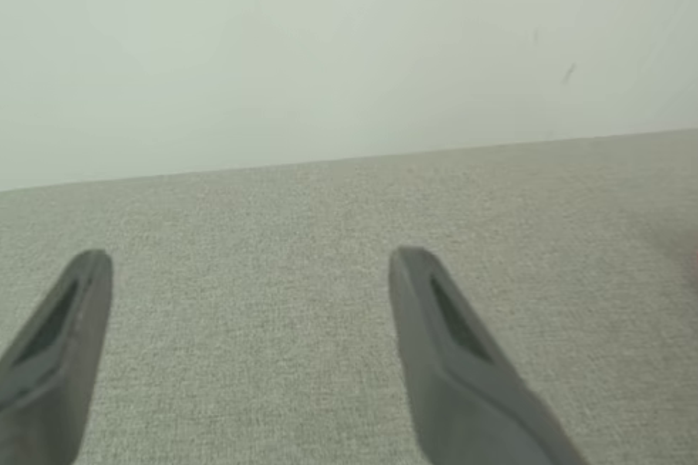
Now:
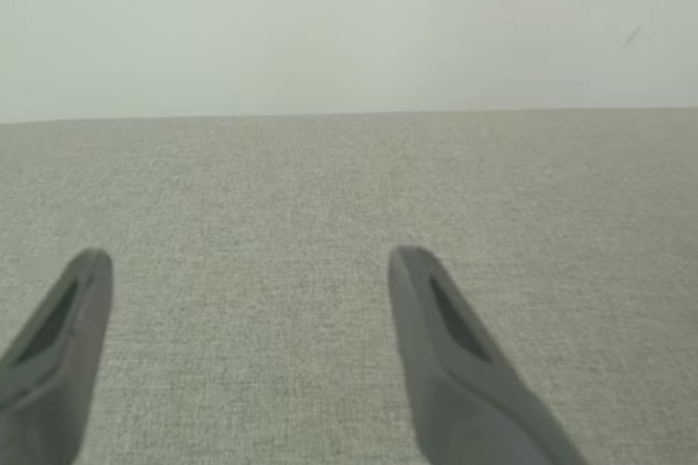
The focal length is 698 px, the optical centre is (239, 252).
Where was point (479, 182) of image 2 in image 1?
[421, 220]
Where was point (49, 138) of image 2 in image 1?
[24, 206]
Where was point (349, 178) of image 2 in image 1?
[302, 224]
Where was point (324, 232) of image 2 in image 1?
[281, 275]
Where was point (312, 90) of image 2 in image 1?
[272, 143]
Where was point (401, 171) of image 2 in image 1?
[350, 214]
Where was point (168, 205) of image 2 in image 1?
[137, 261]
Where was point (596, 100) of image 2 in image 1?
[538, 134]
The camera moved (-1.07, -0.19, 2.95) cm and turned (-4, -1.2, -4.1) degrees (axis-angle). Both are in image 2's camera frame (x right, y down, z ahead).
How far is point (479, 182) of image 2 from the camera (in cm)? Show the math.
Match in image 1: (421, 220)
Lens distortion: small
With the camera's turn undone = (421, 220) rotated by (4, 1.2, 4.1) degrees = (441, 184)
Disparity in x = 441 − 479 = -38 px
Pixels from centre = 441 − 239 = 202 px
Depth = (focal length × move right − pixels from centre × move ahead) / disparity = (698 × (-1.07) − 202 × 2.95) / (-38) = (-746.86 − 595.9) / (-38) = -1342.76 / (-38) = 35.3 cm
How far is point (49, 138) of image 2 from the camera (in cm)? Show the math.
Match in image 1: (24, 206)
Lens distortion: small
With the camera's turn undone = (24, 206) rotated by (4, 1.2, 4.1) degrees = (44, 142)
Disparity in x = 44 − 49 = -5 px, too small to triangulate
Depth ≈ 45.4 cm
